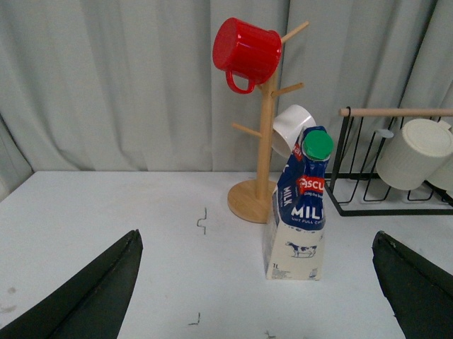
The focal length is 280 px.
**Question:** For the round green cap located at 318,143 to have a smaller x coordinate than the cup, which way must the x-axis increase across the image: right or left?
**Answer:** Left

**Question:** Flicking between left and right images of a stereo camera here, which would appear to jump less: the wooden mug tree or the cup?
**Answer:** The wooden mug tree

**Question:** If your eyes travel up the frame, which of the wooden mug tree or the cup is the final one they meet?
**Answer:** The cup

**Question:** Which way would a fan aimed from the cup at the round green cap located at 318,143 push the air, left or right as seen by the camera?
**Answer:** Right

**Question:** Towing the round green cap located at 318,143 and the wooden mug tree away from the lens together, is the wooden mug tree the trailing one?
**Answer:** No

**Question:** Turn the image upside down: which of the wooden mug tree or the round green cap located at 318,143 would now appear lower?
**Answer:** The round green cap

